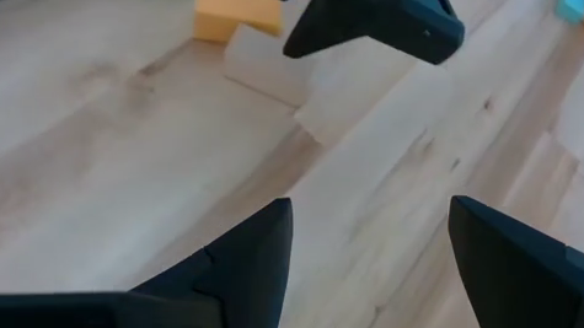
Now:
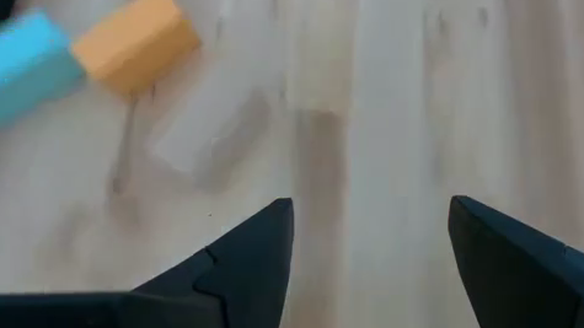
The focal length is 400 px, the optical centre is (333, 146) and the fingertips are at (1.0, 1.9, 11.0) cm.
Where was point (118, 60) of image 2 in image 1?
[217, 9]
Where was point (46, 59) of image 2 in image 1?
out of view
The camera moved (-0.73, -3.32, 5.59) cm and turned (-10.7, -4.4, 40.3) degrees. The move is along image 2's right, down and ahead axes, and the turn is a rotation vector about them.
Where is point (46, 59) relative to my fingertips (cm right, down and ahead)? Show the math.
Same point in image 1: out of view, so can't triangulate
Depth by eye ≈ 22.0 cm
Right of the camera ≈ -16.0 cm
Down from the camera ≈ -4.9 cm
From the fingertips = (right, down, depth) - fingertips = (-16.0, -4.9, 22.0) - (1.0, 1.9, 11.0) = (-17.0, -6.8, 11.0) cm
Between the fingers? no
